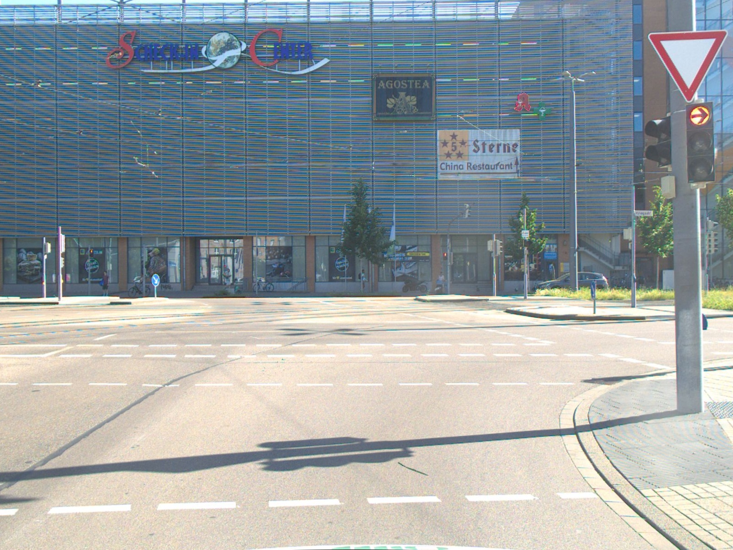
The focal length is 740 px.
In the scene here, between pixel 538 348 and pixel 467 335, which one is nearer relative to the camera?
pixel 538 348

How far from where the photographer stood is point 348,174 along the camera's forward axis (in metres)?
62.5

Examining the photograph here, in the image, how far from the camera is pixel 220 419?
759 cm

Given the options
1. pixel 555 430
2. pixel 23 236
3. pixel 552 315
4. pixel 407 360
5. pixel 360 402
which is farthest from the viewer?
pixel 23 236

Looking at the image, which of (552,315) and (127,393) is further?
(552,315)

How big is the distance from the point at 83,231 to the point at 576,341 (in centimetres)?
5486

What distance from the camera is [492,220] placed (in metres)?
62.6

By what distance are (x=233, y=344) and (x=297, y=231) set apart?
158 feet

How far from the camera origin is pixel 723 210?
1750 inches

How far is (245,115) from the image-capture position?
62.4m

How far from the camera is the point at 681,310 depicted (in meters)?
24.9

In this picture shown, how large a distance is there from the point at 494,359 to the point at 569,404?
152 inches

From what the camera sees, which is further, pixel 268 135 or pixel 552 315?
pixel 268 135

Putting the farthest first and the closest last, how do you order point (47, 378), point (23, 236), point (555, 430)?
point (23, 236) → point (47, 378) → point (555, 430)

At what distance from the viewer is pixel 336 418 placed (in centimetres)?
784

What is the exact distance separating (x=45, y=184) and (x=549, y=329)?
181ft

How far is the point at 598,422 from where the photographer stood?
7.72 m

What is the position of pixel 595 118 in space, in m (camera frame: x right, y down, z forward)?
(19.88, -12.95, 64.70)

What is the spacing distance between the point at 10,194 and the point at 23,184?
1411 mm

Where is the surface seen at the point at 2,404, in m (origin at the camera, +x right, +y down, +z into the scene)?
(-3.97, 1.35, 8.00)

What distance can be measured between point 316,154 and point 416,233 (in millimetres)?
10536

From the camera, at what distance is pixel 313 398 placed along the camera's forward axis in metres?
9.03

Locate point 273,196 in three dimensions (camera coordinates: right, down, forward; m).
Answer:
(-7.92, -6.38, 62.69)
